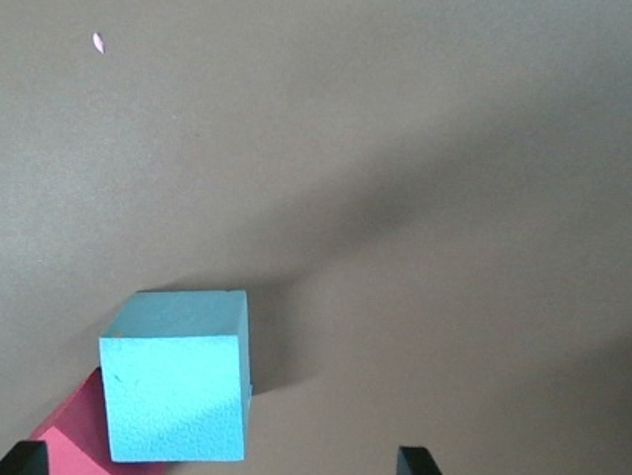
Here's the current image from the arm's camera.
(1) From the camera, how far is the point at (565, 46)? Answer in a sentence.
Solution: The point at (565, 46) is at a depth of 28.2 centimetres.
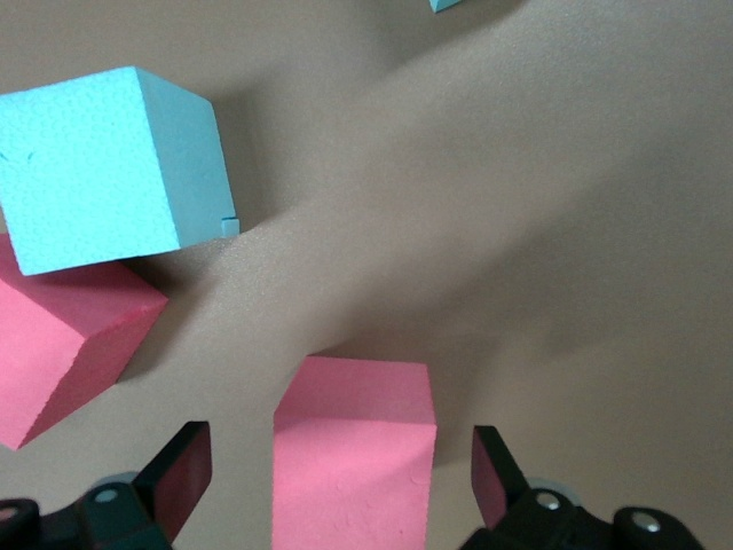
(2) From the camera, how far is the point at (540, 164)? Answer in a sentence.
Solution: The point at (540, 164) is at a depth of 19.5 centimetres.
